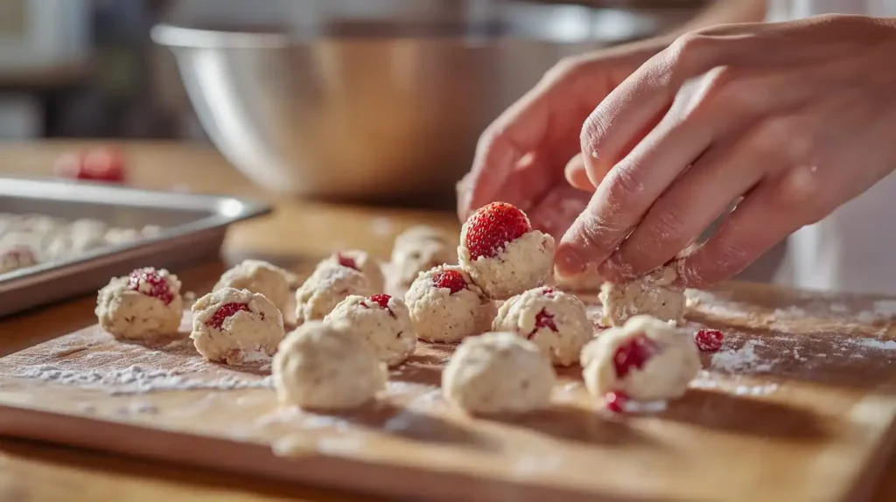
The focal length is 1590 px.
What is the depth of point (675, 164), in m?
0.51
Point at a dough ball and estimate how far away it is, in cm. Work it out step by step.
Location: (640, 360)
Edges: (582, 363), (699, 358)
Apparent size = √((699 − 582)² + (363 − 358)²) = 117 px
Physical size ≈ 3.5 cm
Distance = focal length × physical size ÷ apparent size = 1590 × 3.5 ÷ 117 = 47.6 cm
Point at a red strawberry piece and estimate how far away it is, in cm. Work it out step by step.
Location: (494, 229)
Edges: (465, 246), (522, 212)
Apparent size = √((522 − 465)² + (246 − 212)²) = 66 px
Physical size ≈ 2.3 cm
Distance = focal length × physical size ÷ apparent size = 1590 × 2.3 ÷ 66 = 55.4 cm
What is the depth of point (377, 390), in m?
0.48
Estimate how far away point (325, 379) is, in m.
0.46
